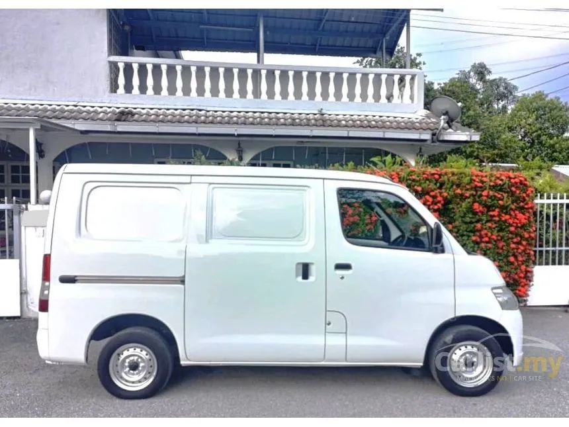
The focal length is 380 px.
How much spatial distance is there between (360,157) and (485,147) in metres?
6.13

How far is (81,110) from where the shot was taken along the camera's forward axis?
738 cm

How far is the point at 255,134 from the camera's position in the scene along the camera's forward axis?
7301 millimetres

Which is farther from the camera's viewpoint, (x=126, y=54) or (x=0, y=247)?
(x=126, y=54)

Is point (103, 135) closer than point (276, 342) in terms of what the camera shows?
No

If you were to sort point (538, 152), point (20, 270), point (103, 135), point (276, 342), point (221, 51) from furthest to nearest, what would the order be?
1. point (538, 152)
2. point (221, 51)
3. point (103, 135)
4. point (20, 270)
5. point (276, 342)

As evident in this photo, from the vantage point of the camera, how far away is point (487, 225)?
5551mm

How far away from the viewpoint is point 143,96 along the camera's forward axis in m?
8.09

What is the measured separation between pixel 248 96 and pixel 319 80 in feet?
5.37

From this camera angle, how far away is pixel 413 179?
18.0 feet

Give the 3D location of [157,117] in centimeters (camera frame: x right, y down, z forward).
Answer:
(-240, -182, 725)

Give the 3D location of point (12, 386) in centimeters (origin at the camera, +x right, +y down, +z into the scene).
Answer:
(-252, 160, 354)

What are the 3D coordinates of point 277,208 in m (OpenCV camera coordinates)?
(-0.06, -0.05, 3.29)

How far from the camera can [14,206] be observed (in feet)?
17.6

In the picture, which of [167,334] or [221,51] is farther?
[221,51]

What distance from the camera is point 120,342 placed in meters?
3.20

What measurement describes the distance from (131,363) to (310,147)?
6.54 metres

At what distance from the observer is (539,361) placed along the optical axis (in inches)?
163

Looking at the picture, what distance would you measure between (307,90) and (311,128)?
5.72ft

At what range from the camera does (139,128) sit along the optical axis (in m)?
7.07

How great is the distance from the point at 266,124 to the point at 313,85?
2.12m

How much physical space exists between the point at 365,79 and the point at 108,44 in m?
5.66

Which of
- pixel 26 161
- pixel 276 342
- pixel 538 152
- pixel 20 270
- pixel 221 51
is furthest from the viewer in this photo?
pixel 538 152
